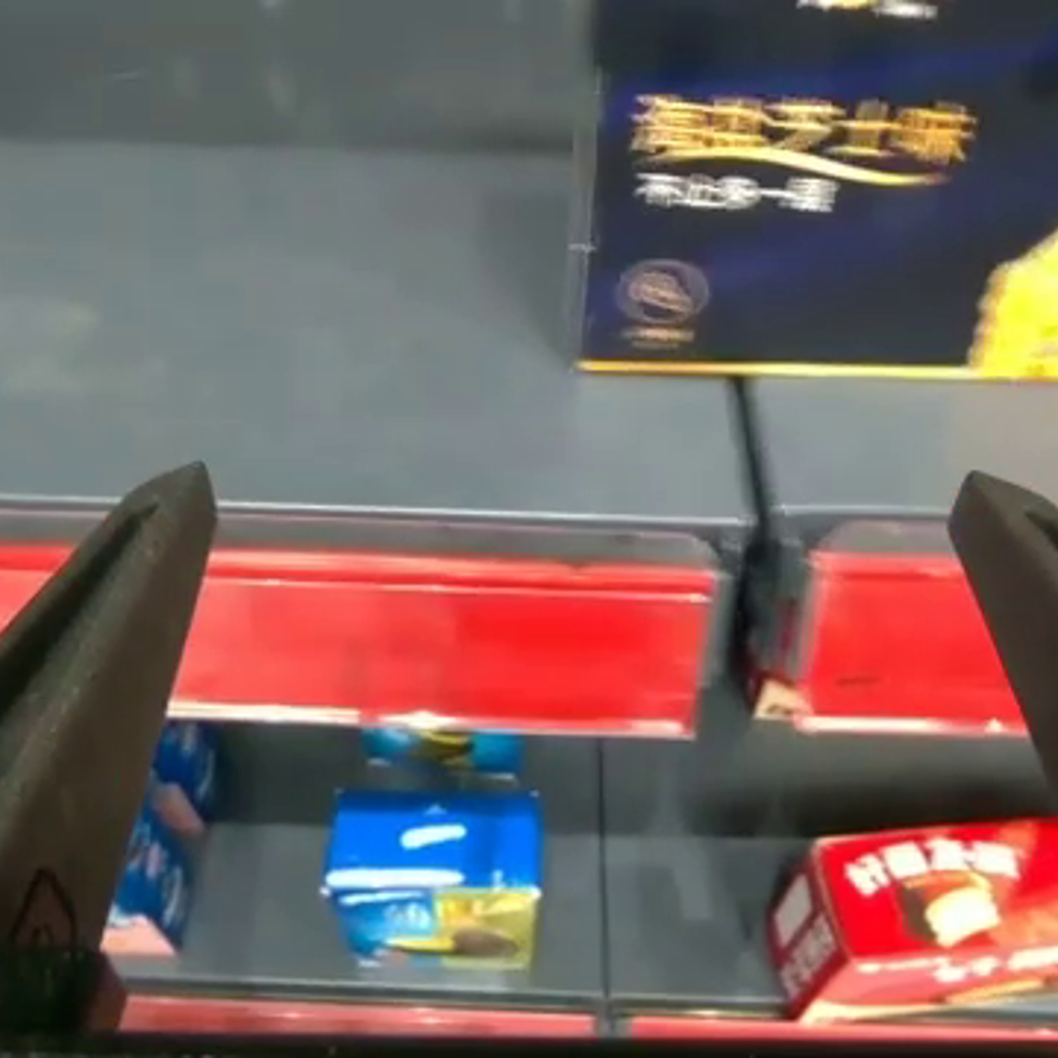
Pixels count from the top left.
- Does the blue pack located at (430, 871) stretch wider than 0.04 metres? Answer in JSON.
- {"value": true}
